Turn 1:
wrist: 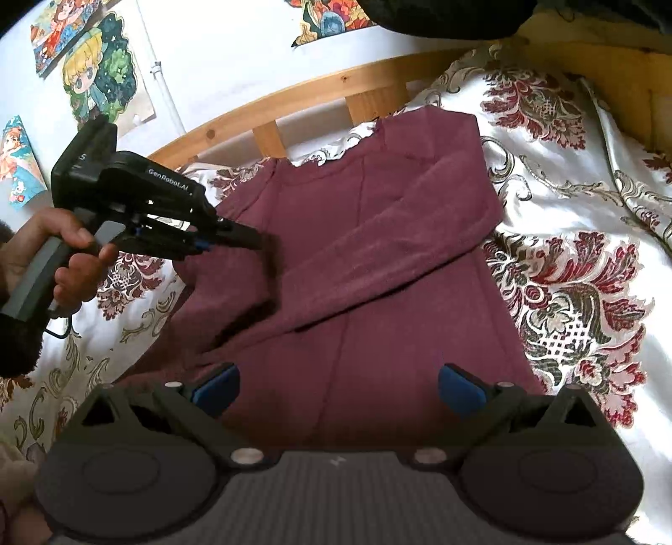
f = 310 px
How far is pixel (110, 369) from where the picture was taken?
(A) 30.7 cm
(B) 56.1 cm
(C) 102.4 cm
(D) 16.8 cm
A
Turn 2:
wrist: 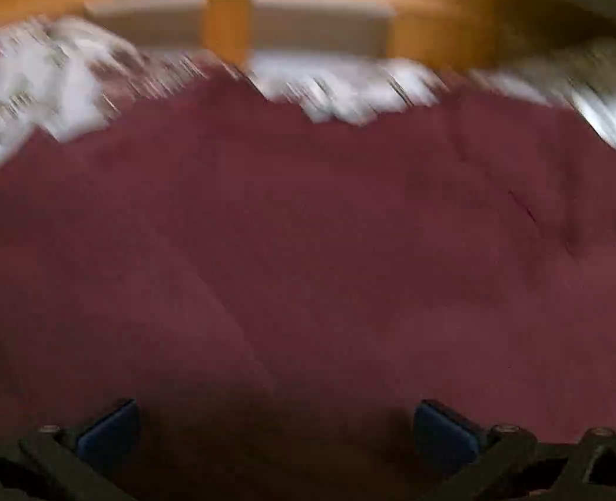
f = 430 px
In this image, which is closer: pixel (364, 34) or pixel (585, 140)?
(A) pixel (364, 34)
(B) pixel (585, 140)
B
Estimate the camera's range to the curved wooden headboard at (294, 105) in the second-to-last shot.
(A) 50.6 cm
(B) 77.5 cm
A
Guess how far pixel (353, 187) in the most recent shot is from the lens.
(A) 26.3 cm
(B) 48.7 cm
A
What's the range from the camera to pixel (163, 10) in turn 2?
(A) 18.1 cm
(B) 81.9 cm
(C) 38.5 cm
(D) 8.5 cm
C
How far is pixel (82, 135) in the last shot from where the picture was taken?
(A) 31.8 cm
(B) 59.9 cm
A
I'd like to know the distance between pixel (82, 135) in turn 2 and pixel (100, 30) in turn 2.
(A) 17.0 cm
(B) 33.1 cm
A
